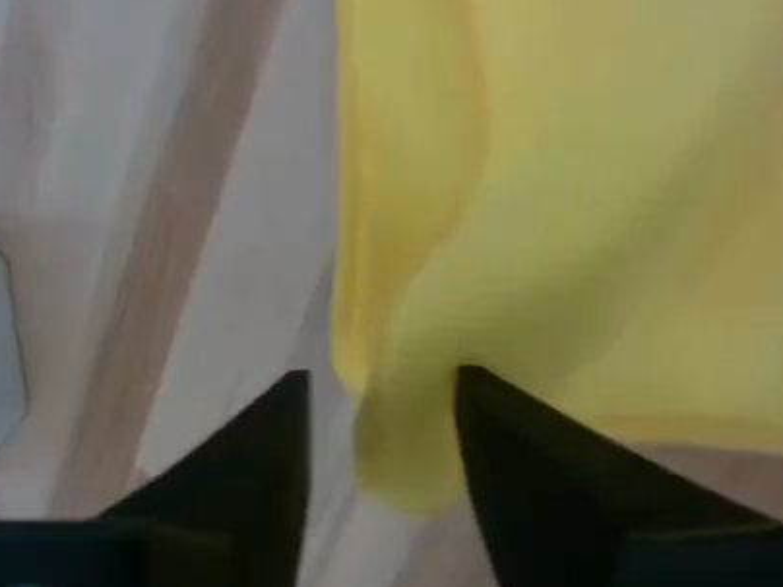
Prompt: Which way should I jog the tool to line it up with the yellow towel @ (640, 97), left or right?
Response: Right.

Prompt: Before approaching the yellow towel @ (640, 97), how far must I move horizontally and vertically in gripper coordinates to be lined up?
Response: Right by 5.5 cm and up by 4.8 cm.

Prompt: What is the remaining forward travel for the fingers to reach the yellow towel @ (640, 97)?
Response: 3.7 cm.

